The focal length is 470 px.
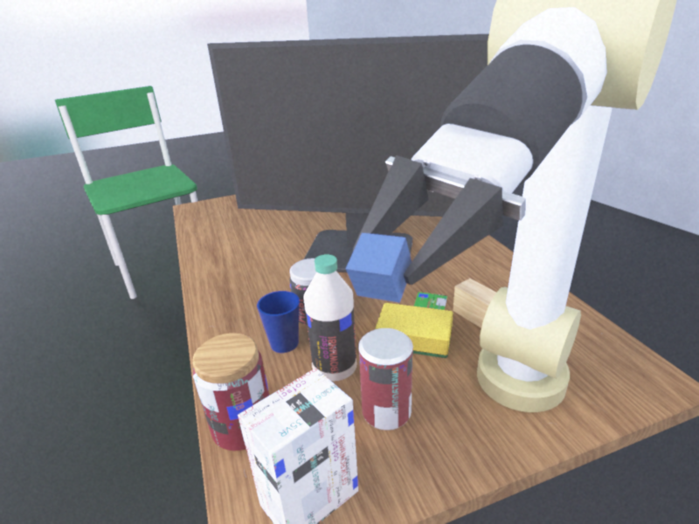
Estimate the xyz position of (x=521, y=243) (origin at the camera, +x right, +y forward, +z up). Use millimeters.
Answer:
(201, 545, 22)

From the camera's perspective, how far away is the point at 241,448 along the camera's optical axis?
1.913ft

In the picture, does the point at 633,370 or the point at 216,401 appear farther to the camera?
the point at 633,370

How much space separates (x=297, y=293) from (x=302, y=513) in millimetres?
358

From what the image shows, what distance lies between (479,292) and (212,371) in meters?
0.451

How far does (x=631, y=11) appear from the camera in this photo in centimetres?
27.9

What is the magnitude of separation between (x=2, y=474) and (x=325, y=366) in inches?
53.00

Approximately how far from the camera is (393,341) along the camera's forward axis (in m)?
0.573

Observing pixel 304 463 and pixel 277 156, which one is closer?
pixel 304 463

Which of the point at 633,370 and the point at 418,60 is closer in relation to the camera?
the point at 633,370

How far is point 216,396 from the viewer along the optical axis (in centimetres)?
53.5

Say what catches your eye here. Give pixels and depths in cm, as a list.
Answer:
- block (473, 300): 76.8 cm
- box (302, 450): 43.7 cm
- can (386, 378): 55.6 cm
- jar (229, 384): 53.2 cm

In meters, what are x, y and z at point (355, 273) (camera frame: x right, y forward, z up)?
(0.003, 0.240, -0.006)

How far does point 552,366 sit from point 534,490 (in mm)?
909

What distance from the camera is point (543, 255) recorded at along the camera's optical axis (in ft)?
1.729

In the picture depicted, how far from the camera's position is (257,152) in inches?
36.67

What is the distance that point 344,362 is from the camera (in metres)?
0.675

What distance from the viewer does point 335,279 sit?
2.045 ft
